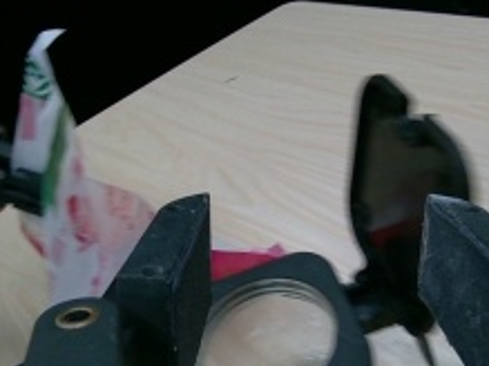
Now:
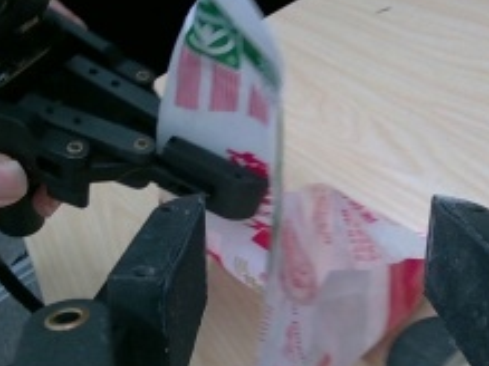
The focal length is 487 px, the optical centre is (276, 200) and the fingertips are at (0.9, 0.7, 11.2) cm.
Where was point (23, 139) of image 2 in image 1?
out of view
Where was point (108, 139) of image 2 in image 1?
out of view
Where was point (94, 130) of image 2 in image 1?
out of view
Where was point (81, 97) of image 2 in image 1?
out of view
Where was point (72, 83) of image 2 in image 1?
out of view
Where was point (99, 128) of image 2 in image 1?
out of view
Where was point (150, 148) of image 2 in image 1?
[1, 176]
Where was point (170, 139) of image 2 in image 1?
[17, 169]
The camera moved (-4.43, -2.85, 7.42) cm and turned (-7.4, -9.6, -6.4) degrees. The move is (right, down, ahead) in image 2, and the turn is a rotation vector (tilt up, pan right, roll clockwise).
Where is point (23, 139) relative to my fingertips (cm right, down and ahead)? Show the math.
Same point in image 1: out of view, so can't triangulate
Depth by eye ≈ 16.3 cm
Right of the camera = (x − centre x) × depth ÷ focal length = (23 − 276) × 16.3 ÷ 487 = -8.5 cm
Down from the camera = (y − centre y) × depth ÷ focal length = (139 − 200) × 16.3 ÷ 487 = -2.0 cm
Offset = (right, down, depth) − fingertips = (-8.5, -2.0, 16.3) − (0.9, 0.7, 11.2) = (-9.4, -2.7, 5.1) cm
Is that point where the fingertips would close? no
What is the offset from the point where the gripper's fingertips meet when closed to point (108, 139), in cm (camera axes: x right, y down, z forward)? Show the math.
Same point in image 1: out of view, so can't triangulate
Depth by eye ≈ 17.0 cm
Right of the camera = (x − centre x) × depth ÷ focal length = (108 − 276) × 17.0 ÷ 487 = -5.9 cm
Down from the camera = (y − centre y) × depth ÷ focal length = (139 − 200) × 17.0 ÷ 487 = -2.1 cm
Offset = (right, down, depth) − fingertips = (-5.9, -2.1, 17.0) − (0.9, 0.7, 11.2) = (-6.8, -2.8, 5.8) cm
Is that point where the fingertips would close? no
